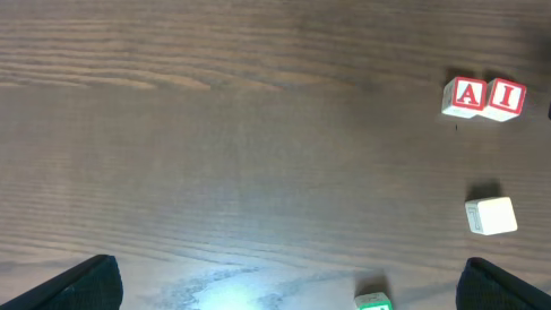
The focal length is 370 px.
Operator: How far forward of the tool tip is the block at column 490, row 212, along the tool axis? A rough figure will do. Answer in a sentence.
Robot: The axial distance from the jaws to the block at column 490, row 212 is 20 cm.
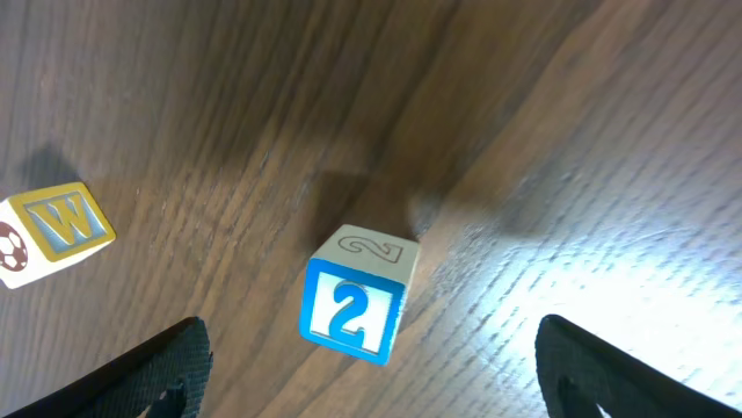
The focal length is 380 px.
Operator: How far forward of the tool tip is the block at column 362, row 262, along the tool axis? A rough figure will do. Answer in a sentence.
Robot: The axial distance from the jaws to the block at column 362, row 262 is 2 cm.
